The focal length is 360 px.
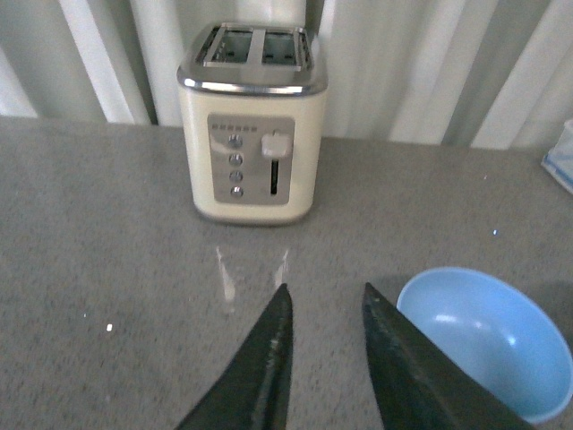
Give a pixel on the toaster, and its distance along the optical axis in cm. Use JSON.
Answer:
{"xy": [252, 125], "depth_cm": 37.5}

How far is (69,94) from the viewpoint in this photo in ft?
2.057

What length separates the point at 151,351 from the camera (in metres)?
0.337

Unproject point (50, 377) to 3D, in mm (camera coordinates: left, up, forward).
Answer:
(207, -138, 311)

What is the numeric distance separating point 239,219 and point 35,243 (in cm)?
25.9

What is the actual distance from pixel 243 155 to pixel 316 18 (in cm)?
28.9

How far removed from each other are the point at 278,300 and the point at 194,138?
13.09 inches

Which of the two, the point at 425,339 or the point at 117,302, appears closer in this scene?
the point at 425,339

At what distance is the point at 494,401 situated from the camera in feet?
0.198

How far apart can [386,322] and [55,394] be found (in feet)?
1.091

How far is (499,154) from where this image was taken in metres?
0.694

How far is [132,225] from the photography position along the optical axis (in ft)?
1.575

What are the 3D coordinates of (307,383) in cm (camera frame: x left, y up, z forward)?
(-1.9, -14.7, 32.0)

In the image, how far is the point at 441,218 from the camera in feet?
1.734

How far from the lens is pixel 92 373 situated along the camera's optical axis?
31.6cm

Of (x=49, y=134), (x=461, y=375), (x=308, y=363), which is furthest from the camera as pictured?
(x=49, y=134)

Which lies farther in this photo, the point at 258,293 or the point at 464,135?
the point at 464,135

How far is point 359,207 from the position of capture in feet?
1.759
